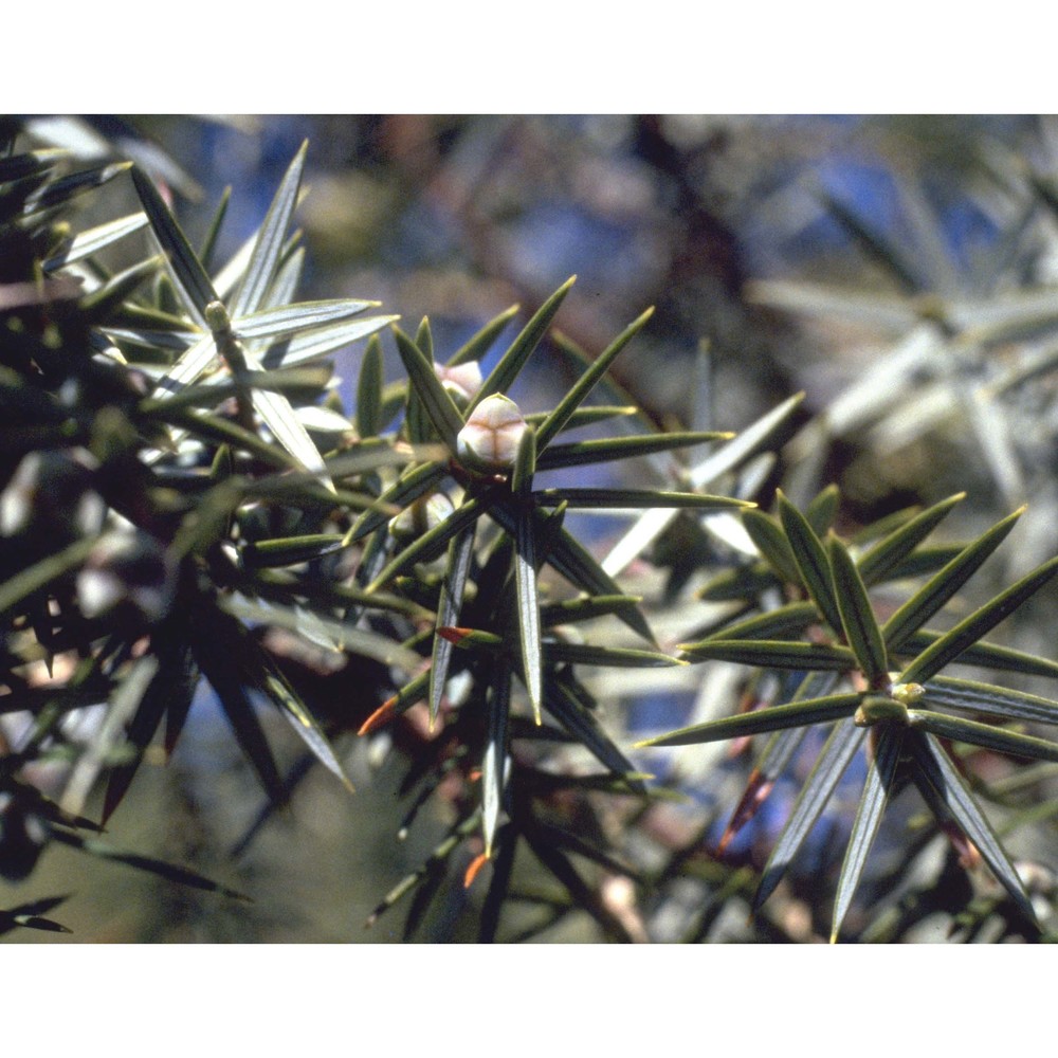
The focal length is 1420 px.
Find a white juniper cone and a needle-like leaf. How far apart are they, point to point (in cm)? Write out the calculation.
White juniper cone: at (492, 434), depth ≈ 10.4 cm
Needle-like leaf: at (763, 721), depth ≈ 10.7 cm
Gap across the image ≈ 3.0 cm
Depth gap = 10.7 − 10.4 = 0.3 cm
Distance = √(gap across the image² + depth gap²) = √(3.0² + 0.3²) = 3.0 cm
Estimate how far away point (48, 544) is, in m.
0.100
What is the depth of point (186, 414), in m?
0.095
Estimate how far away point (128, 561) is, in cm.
10.4
